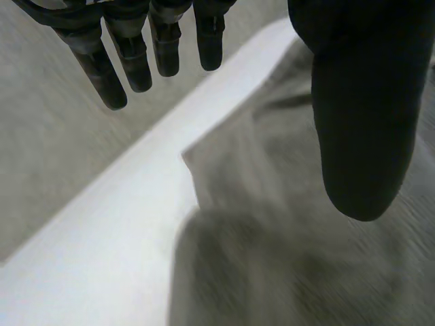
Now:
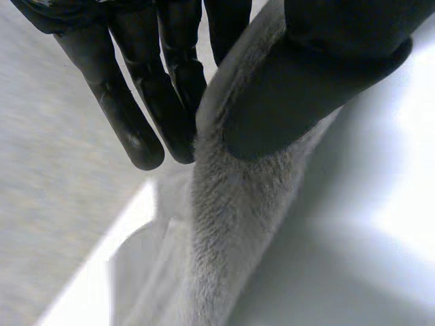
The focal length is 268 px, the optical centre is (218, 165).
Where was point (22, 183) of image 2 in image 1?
out of view
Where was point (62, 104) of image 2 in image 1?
[29, 69]
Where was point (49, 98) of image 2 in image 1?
[13, 59]
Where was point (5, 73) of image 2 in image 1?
out of view
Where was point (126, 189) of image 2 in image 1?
[86, 170]
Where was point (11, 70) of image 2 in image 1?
out of view
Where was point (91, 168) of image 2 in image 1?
[51, 142]
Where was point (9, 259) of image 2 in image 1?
out of view
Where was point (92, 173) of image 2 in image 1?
[51, 148]
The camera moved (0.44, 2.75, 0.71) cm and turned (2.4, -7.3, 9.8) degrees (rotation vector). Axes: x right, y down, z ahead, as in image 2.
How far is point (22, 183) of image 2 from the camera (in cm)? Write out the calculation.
Same point in image 1: out of view, so can't triangulate
Depth ≈ 59.4 cm
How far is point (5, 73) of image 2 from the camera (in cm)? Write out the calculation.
Same point in image 1: out of view, so can't triangulate
Depth ≈ 57.5 cm
